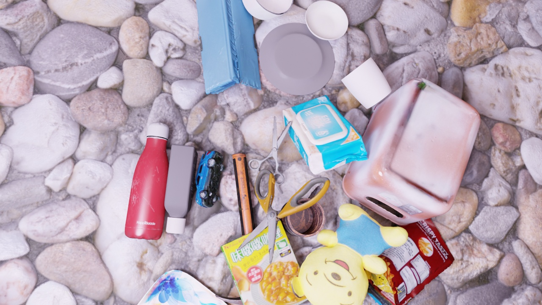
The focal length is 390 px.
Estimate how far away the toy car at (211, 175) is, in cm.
81.8
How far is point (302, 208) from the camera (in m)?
0.759
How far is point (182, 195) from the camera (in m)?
0.770
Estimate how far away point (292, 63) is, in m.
0.891
